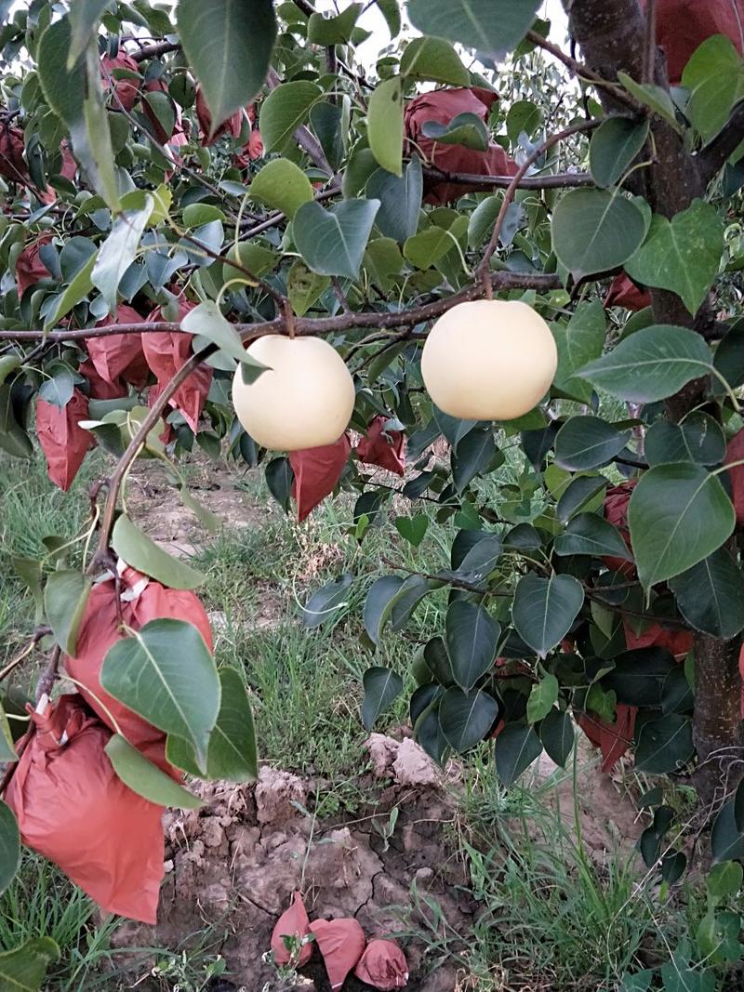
### Tell me if the green leaf @ (166, 680) is wider than 5cm. Write 1 for yes and 0 for no.
1

### Give your best guess for how wide the yellow pear @ (488, 360) is.
Around 8.8cm.

### Would you mind estimating how wide the red plastic wrapper @ (110, 630) is?
Around 11.8cm.

### Camera-to-green leaf @ (166, 680) range?
Around 81.0cm.

### Depth reading at the yellow pear @ (488, 360)?
Around 89.5cm.

